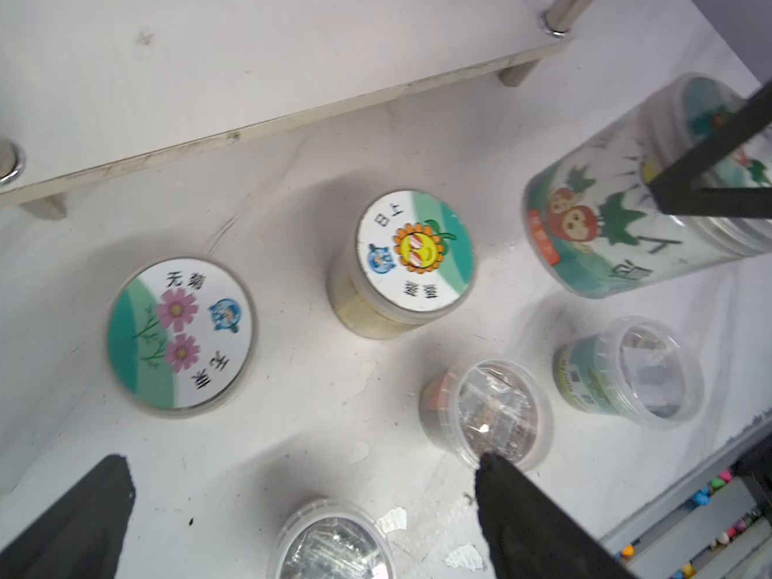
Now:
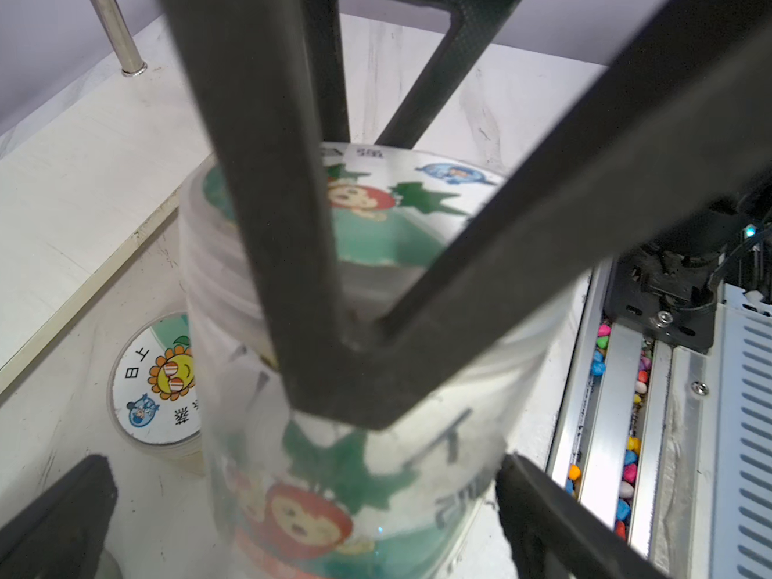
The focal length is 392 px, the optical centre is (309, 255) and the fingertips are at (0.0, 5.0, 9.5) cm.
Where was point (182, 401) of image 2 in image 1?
[416, 277]
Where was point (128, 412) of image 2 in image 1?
[368, 252]
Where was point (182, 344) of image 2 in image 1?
[430, 226]
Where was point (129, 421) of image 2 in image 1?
[367, 260]
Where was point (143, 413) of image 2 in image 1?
[380, 262]
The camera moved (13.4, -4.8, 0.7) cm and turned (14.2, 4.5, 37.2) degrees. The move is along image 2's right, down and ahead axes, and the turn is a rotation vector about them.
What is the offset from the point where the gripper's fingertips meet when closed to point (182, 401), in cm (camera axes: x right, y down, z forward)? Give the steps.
In image 1: (416, 277)
Lens distortion: small
Without the rotation = (416, 277) rotated by (-14.2, -4.5, -37.2) degrees = (410, 308)
Shift in x = 410 − 182 = 228 px
Pixels from centre = 410 − 309 = 101 px
Depth = (focal length × move right − pixels from centre × move ahead) ÷ shift = (392 × 13.4 − 101 × 0.7) ÷ 228 = (5252.8 − 70.7) ÷ 228 = 5182.1 ÷ 228 = 22.7 cm
Right of the camera ≈ -7.3 cm
Down from the camera ≈ 7.9 cm
From the fingertips = (right, down, depth) − fingertips = (-7.3, 7.9, 22.7) − (0.0, 5.0, 9.5) = (-7.3, 2.9, 13.2) cm
Would the fingertips close on that exact spot? no
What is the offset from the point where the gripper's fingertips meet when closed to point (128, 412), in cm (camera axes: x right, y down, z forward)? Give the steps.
In image 1: (368, 252)
Lens distortion: small
Without the rotation = (368, 252) rotated by (-14.2, -4.5, -37.2) degrees = (356, 318)
Shift in x = 356 − 128 = 228 px
Pixels from centre = 356 − 309 = 47 px
Depth = (focal length × move right − pixels from centre × move ahead) ÷ shift = (392 × 13.4 − 47 × 0.7) ÷ 228 = (5252.8 − 32.9) ÷ 228 = 5219.9 ÷ 228 = 22.9 cm
Right of the camera ≈ -10.5 cm
Down from the camera ≈ 8.6 cm
From the fingertips = (right, down, depth) − fingertips = (-10.5, 8.6, 22.9) − (0.0, 5.0, 9.5) = (-10.5, 3.6, 13.4) cm
Would the fingertips close on that exact spot? no
